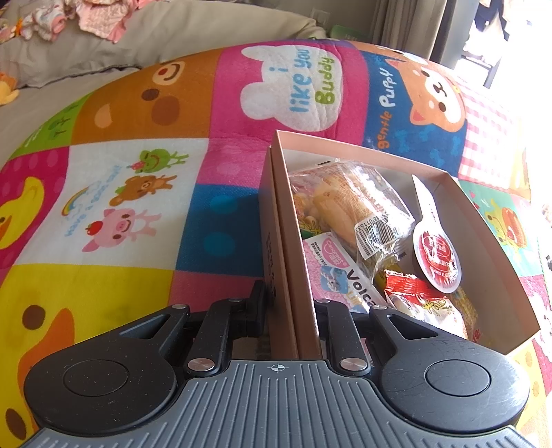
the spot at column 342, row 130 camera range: 31 cm.
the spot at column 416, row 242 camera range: 17 cm.
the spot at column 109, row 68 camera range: 67 cm.
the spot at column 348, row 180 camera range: 18 cm.
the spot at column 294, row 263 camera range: 11 cm.
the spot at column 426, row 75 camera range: 31 cm.
